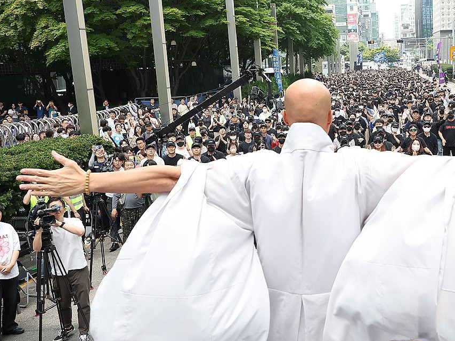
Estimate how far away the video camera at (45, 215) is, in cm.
703.9
